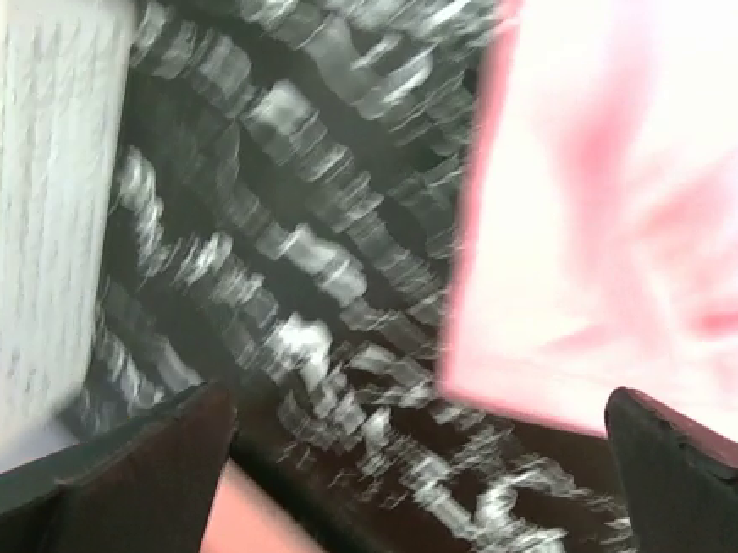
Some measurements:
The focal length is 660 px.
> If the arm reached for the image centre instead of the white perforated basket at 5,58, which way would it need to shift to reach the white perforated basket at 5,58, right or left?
Left
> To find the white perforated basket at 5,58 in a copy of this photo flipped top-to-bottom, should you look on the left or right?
Left
